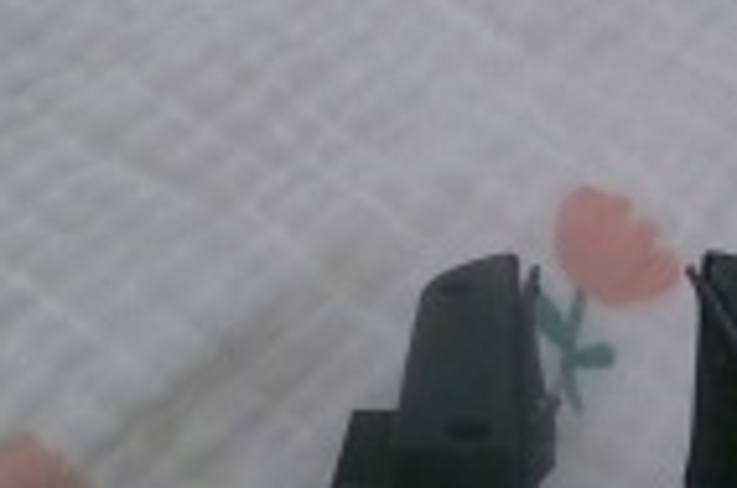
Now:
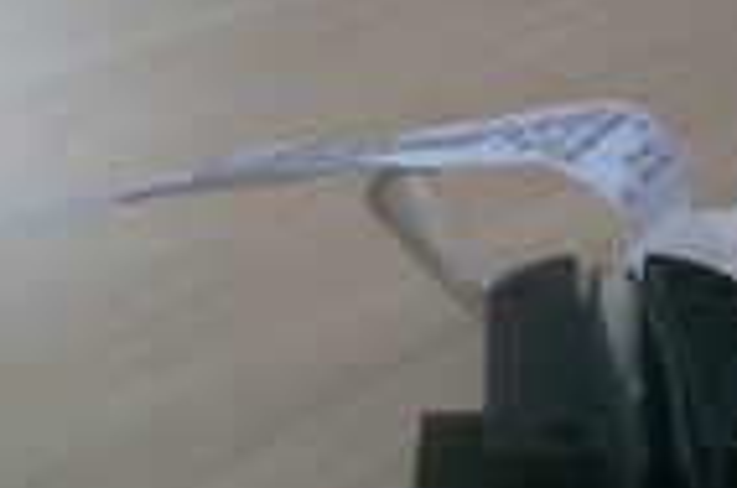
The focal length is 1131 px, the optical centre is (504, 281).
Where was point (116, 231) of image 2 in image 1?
out of view
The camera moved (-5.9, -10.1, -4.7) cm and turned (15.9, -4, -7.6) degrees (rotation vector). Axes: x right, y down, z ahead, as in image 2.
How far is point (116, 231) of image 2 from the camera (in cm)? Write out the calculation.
Same point in image 1: out of view, so can't triangulate
Depth ≈ 28.5 cm
